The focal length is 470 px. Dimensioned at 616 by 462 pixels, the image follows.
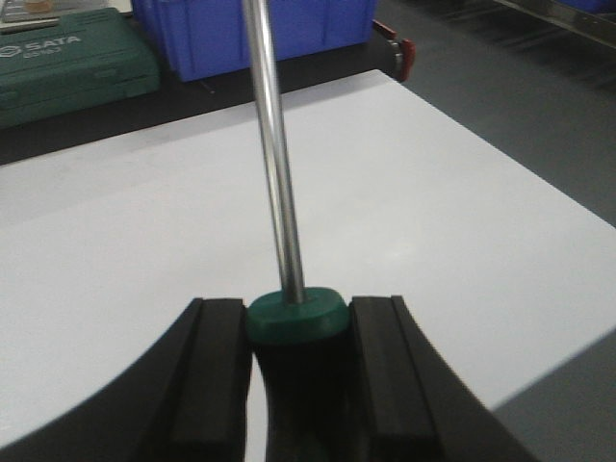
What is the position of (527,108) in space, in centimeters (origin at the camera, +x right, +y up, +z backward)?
(113.7, 50.3, -237.2)

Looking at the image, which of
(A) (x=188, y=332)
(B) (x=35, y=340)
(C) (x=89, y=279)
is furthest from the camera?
(C) (x=89, y=279)

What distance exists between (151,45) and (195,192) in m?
0.428

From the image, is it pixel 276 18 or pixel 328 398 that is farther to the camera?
pixel 276 18

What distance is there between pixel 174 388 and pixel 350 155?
0.762 m

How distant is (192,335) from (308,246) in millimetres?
560

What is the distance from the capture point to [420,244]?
660mm

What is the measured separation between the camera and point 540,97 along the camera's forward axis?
2.447 metres

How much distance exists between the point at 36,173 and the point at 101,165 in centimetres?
9.8

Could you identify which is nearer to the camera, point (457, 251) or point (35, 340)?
point (35, 340)

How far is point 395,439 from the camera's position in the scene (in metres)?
0.066

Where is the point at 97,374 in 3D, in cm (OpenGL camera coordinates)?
(-21.4, -17.6, -51.0)

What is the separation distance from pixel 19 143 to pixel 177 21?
33.2 centimetres

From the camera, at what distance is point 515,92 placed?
2.479 m

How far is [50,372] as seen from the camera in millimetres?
512

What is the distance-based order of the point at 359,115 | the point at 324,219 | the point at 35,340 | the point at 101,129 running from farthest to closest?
the point at 359,115 → the point at 101,129 → the point at 324,219 → the point at 35,340

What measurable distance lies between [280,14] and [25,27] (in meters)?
0.591

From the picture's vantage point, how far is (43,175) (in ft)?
2.484

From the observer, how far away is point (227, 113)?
90.5 centimetres

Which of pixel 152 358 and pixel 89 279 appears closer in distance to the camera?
pixel 152 358

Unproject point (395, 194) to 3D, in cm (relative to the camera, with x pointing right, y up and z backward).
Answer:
(15.1, 2.3, -74.2)

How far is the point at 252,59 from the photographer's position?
11.6 centimetres

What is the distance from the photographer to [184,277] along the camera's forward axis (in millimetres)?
611
